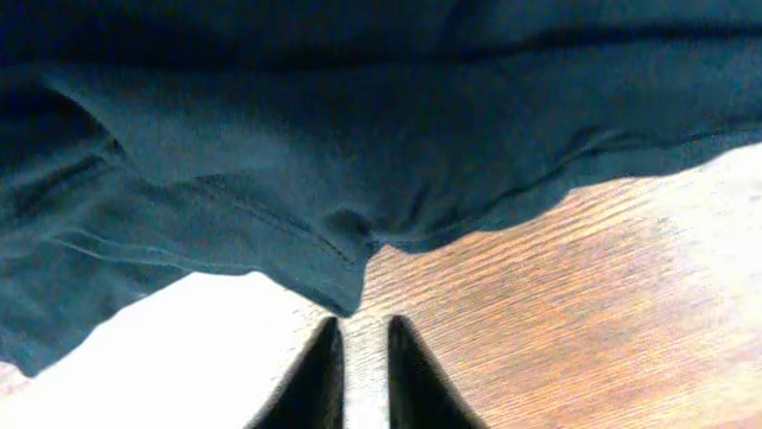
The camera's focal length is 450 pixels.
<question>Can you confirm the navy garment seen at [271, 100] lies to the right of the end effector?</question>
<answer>no</answer>
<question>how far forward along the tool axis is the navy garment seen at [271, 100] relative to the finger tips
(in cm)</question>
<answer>roughly 2.6 cm</answer>
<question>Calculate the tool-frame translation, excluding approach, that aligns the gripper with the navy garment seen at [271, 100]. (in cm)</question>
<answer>left by 2.1 cm / up by 4.4 cm</answer>
